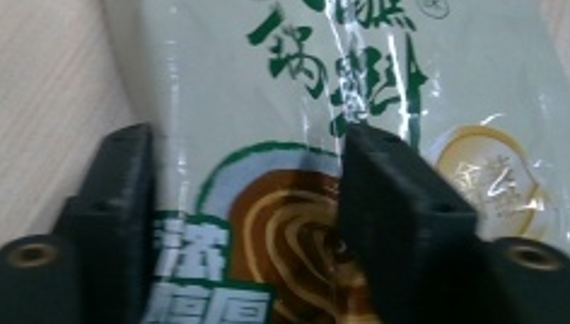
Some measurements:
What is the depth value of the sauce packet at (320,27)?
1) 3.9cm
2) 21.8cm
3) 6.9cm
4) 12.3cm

4

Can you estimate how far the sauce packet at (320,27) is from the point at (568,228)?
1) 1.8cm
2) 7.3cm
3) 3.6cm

2

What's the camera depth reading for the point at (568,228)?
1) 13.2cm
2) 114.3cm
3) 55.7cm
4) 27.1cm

1

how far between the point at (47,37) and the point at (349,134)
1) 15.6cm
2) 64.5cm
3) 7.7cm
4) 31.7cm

3

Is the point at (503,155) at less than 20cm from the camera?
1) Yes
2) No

1

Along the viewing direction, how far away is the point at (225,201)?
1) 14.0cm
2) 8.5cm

2

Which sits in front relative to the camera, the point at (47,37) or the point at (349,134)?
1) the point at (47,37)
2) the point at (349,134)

2

